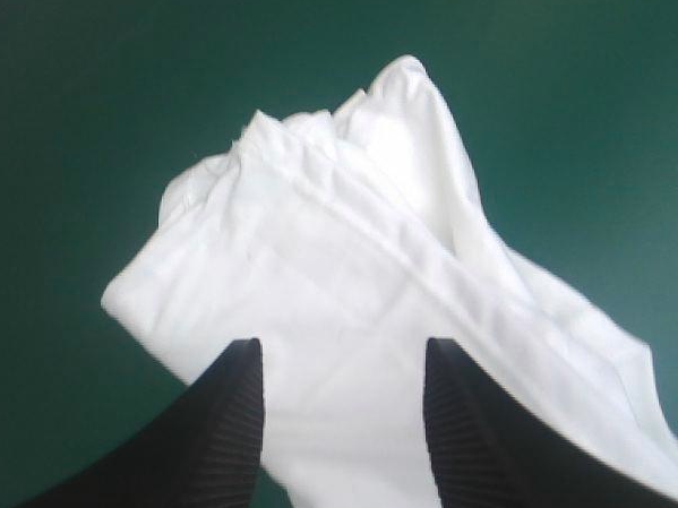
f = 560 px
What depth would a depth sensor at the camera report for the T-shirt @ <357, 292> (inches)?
11.7 in

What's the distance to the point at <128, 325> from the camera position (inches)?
13.1 in

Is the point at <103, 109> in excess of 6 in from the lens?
yes

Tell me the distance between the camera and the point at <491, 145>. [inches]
11.3 in

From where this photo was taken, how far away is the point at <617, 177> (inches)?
10.4 in

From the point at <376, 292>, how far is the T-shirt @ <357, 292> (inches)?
0.4 in

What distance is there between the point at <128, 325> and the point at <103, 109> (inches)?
6.3 in

